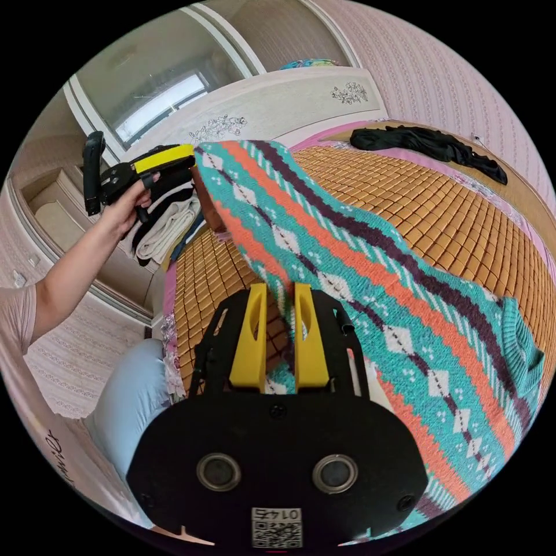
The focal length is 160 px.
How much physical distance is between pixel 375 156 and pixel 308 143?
467 mm

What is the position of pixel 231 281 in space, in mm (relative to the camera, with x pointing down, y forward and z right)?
(-4, 312, -91)

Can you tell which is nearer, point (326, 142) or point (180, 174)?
point (180, 174)

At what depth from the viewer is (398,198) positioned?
0.856 ft

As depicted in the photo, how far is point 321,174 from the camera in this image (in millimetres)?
430

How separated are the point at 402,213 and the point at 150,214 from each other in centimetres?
64.1

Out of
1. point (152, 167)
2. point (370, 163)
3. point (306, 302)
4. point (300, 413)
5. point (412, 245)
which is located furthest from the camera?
point (370, 163)

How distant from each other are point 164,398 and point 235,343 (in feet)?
1.269

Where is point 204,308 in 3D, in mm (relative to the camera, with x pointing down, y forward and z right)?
(50, 310, -149)

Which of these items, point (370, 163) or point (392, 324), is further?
point (370, 163)

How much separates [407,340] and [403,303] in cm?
4.4

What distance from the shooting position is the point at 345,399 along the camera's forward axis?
45mm

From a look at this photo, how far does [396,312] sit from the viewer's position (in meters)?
0.157

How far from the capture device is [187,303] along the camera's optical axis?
341 mm

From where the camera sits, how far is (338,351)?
0.068m

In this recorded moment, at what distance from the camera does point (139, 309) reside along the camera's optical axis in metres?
1.249

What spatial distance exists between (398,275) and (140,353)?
1.803 ft

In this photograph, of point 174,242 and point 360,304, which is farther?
point 174,242

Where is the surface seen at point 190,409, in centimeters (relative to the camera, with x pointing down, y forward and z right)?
(4.4, 4.2, -3.0)

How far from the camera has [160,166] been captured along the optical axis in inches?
11.51

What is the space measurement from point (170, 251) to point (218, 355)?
1.843 ft

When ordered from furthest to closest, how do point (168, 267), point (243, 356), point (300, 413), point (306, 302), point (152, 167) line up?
point (168, 267) > point (152, 167) > point (306, 302) > point (243, 356) > point (300, 413)

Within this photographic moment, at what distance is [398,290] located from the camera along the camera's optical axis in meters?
0.166
